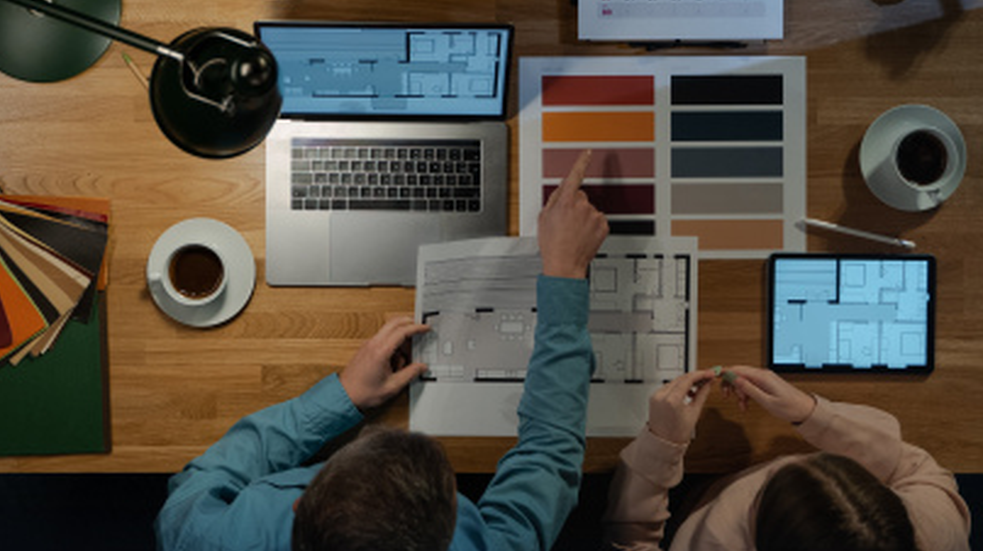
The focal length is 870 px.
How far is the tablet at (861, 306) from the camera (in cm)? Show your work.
Edges: (766, 313), (935, 313)
Actual span ≈ 29.8 cm
Span in the image = 935 - 766 = 169 px
Depth = focal length * actual span / span in the image = 870 * 29.8 / 169 = 153.4 cm
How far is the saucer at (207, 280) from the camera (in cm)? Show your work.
Edges: (200, 217), (200, 329)
Actual span ≈ 19.4 cm
Span in the image = 329 - 217 = 112 px
Depth = focal length * actual span / span in the image = 870 * 19.4 / 112 = 150.7 cm
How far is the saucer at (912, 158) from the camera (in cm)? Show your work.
Edges: (858, 158), (966, 158)
Actual span ≈ 18.9 cm
Span in the image = 966 - 858 = 108 px
Depth = focal length * actual span / span in the image = 870 * 18.9 / 108 = 152.2 cm
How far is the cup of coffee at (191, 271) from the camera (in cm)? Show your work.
Edges: (194, 244), (194, 306)
Actual span ≈ 10.9 cm
Span in the image = 306 - 244 = 62 px
Depth = focal length * actual span / span in the image = 870 * 10.9 / 62 = 153.0 cm
